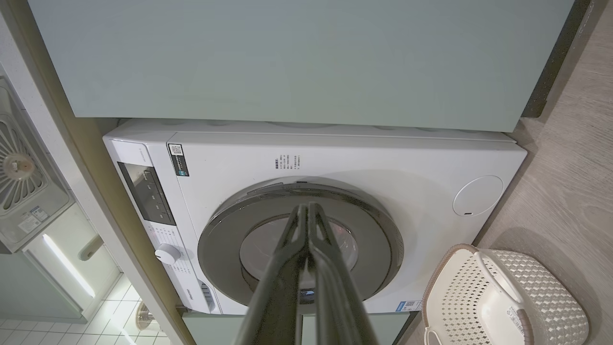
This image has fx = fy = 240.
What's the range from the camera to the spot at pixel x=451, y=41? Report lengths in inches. 13.8 in
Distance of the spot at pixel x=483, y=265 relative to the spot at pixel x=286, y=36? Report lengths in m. 0.514 m
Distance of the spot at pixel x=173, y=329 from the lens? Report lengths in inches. 28.0 in
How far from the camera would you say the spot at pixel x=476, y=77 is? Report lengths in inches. 15.0 in
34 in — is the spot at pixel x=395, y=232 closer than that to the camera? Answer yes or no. yes
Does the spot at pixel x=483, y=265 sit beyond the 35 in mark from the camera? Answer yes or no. no
